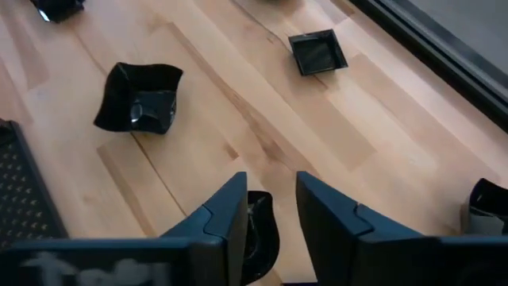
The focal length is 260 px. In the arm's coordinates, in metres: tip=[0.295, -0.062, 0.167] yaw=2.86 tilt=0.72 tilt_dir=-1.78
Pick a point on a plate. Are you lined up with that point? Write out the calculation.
Plate: at (260, 237)
Spot straight below the gripper: (273, 216)
Offset right in the picture ≈ -0.013 m
Offset up in the picture ≈ -0.020 m
Picture right, in the arm's axes = (cos(yaw), sin(yaw)) = (cos(2.86), sin(2.86)) = (-0.961, 0.278)
Picture up, in the arm's axes = (-sin(yaw), cos(yaw)) = (-0.278, -0.961)
Move = offset right × picture right + offset up × picture up = -0.013 × (-0.961, 0.278) + (-0.020) × (-0.278, -0.961) = (0.018, 0.016) m
New position = tip + move = (0.295, -0.062) + (0.018, 0.016) = (0.313, -0.046) m
Distance to move = √(0.018² + 0.016²) = 0.024 m
Lined up (within 0.02 m)? 0.024 ≥ 0.02, so no
